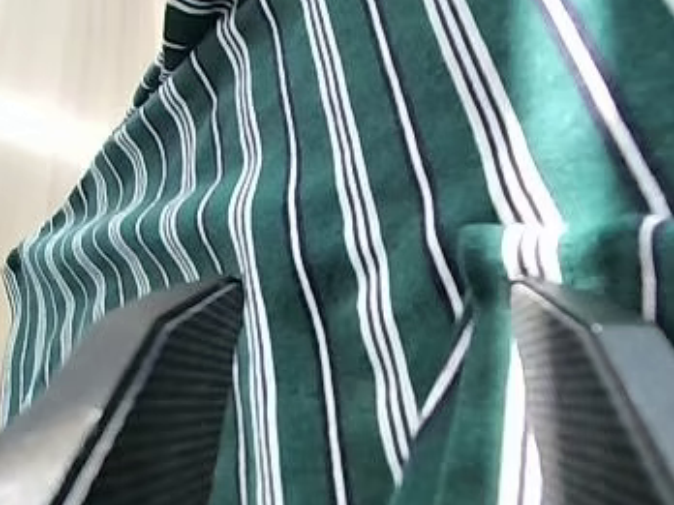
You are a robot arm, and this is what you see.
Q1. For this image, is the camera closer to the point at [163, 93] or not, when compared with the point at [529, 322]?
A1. No

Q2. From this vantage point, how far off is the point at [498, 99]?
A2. 110 millimetres

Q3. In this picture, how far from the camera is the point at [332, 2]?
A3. 161 millimetres

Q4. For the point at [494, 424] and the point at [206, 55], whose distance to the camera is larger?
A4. The point at [206, 55]

